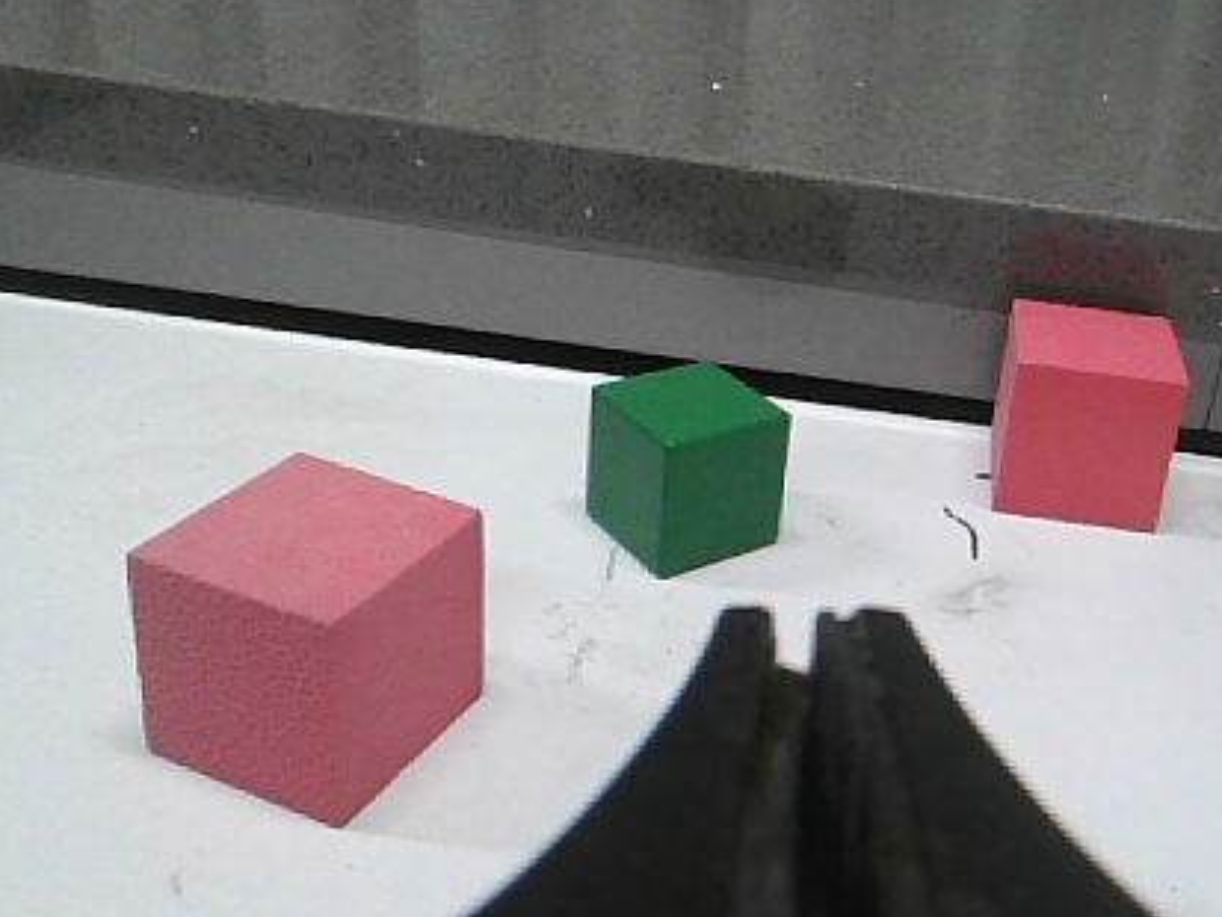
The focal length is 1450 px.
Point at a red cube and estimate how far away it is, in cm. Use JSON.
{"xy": [309, 610], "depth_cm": 33.0}
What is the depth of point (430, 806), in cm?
35.9
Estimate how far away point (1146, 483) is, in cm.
51.3
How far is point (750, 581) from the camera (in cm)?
46.6
